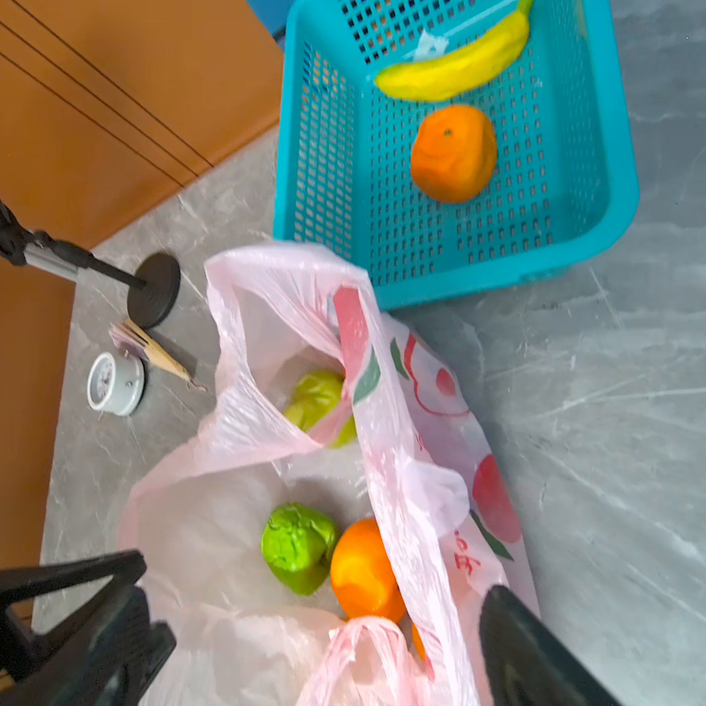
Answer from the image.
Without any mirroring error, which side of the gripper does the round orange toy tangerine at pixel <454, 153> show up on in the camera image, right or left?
Right.

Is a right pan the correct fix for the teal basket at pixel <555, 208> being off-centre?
Yes.

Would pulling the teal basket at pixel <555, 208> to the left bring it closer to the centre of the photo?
Yes.

